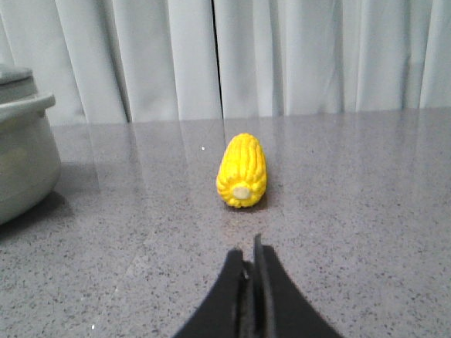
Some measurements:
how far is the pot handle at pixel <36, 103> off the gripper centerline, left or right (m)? 0.192 meters to the left.
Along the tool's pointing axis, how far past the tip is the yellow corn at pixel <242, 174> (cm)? Roughly 24.8 centimeters.
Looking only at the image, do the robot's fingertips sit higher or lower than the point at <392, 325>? Higher.
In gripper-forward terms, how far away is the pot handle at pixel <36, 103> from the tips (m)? Roughly 0.246 meters.
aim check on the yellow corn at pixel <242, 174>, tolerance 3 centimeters No.
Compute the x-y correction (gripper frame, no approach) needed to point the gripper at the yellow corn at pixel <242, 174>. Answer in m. 0.007 meters to the left / 0.060 meters down.
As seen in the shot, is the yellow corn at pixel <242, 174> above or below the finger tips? Above.
